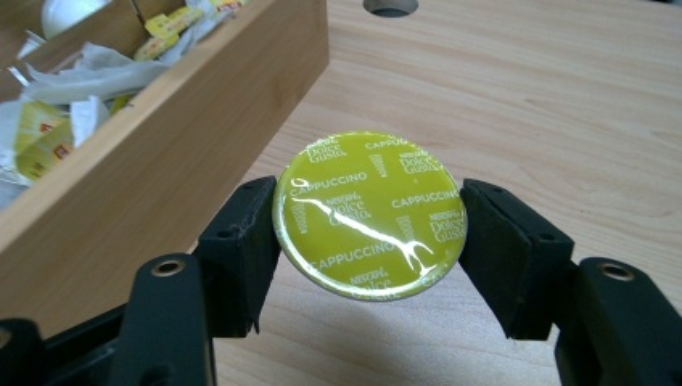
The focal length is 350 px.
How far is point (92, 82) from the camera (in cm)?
14.2
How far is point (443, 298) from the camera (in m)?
0.162
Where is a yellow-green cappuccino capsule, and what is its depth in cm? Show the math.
Pixel: (370, 213)
Edge pixels: (274, 216), (465, 216)
Span in the image = 465 - 274 = 191 px
Real span ~ 4.6 cm
Depth = focal length * real span / span in the image = 350 * 4.6 / 191 = 8.4 cm
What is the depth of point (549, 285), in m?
0.069
